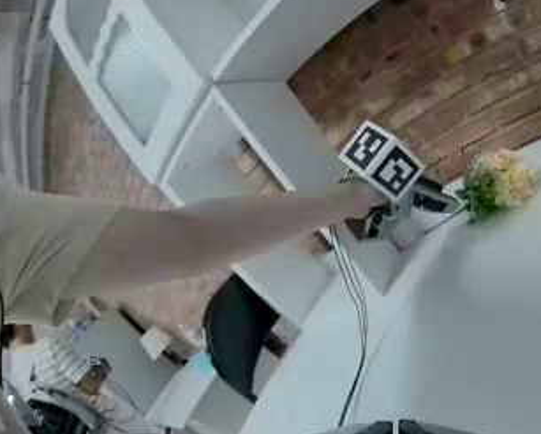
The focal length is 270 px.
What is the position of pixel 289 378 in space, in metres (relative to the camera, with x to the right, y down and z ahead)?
(0.017, 0.322, 0.493)

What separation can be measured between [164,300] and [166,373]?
0.723 metres

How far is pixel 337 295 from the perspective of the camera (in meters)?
0.645

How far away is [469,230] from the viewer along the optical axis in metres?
0.423

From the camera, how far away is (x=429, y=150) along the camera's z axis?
58.5 centimetres

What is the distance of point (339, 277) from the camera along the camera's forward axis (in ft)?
2.407

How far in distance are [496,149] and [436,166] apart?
0.155 metres

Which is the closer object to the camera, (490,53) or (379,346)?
(379,346)

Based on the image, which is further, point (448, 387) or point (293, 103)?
point (293, 103)

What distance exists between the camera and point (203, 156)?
0.697 meters

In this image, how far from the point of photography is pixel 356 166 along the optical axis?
13.24 inches

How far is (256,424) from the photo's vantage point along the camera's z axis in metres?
0.450

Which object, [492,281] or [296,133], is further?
[296,133]

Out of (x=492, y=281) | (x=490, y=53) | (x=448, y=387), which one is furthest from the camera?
(x=490, y=53)

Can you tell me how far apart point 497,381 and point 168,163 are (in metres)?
0.695

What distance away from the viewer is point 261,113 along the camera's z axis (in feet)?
1.748

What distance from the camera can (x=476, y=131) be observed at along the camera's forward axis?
19.63 inches

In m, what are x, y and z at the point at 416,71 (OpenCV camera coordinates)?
(0.291, -0.352, 0.538)

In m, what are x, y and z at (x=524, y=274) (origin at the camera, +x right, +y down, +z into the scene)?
(0.315, 0.057, 0.228)

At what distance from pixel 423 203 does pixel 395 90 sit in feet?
1.184

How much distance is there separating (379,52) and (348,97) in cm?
13.2

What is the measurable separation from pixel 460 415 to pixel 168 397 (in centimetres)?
178.8

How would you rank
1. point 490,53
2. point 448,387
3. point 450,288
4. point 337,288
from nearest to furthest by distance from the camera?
point 448,387 < point 450,288 < point 490,53 < point 337,288
